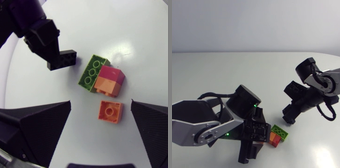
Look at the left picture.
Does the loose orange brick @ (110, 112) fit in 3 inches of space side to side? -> Yes
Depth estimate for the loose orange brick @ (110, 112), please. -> 6 inches
